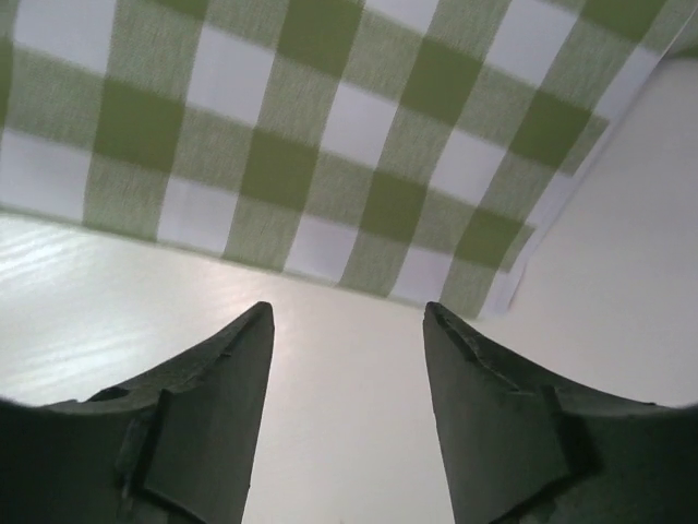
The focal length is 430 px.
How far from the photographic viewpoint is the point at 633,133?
0.571ft

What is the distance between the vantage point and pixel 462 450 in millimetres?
99

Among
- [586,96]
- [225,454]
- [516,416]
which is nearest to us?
[516,416]

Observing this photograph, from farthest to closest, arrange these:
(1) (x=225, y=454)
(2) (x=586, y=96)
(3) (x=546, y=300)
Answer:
(3) (x=546, y=300), (2) (x=586, y=96), (1) (x=225, y=454)

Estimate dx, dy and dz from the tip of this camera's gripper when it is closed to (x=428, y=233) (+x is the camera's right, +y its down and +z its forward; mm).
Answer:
(35, -30, 40)

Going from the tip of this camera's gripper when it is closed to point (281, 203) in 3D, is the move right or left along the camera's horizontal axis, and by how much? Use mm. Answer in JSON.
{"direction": "left", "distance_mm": 26}

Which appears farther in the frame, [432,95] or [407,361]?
[407,361]

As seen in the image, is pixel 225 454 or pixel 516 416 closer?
pixel 516 416

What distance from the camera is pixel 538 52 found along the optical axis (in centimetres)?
15.8

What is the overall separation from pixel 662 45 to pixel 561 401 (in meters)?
0.158

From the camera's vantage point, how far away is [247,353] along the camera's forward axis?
0.352ft

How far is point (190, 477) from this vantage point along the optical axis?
0.070 m

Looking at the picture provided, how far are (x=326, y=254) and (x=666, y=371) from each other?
0.180 m

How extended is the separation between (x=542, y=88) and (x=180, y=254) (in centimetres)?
17.7

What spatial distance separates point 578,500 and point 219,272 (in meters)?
0.185

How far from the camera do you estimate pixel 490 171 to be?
0.592 ft

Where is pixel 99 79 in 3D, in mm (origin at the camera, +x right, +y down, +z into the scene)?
(-83, -60, 139)

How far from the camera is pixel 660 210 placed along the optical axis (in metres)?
0.183

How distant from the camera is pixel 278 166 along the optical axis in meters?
0.163

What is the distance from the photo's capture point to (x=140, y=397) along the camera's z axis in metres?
0.071

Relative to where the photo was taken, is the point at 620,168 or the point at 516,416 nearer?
the point at 516,416

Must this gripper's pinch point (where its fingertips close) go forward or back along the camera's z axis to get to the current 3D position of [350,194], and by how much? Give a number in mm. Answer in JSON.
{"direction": "forward", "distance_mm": 24}

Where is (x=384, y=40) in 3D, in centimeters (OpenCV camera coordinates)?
(1.1, -7.9, 15.2)

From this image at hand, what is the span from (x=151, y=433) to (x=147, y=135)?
122 mm

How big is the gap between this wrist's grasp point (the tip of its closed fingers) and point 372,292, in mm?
47

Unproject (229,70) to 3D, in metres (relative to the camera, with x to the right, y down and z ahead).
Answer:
(-0.042, -0.066, 0.146)
